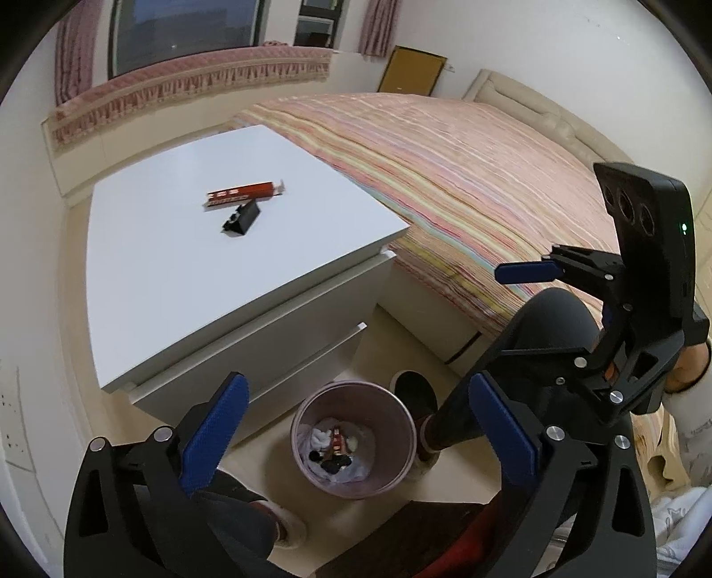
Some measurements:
> Find the depth of the red wrapper at 336,443. [centimetres]
54.8
> Where along the depth axis is the surface at 237,399, counting from the camera (centimetres)?
9.7
> Now find how far the surface at 177,176 is from the black clip at 241,218. [centimetres]
17.9
> Does the pink trash bin at 402,463 or the red packet at 242,194 sit farther from the camera?
pink trash bin
> How far does the surface at 235,340 lie from the point of view of this shot (centimetres)?
22.9
> does the white nightstand at 177,284 sit closer to the lens than the striped bed at 467,177 does
yes
> Give the depth of the surface at 142,262 relative to the camera. [centimetres]
20.2
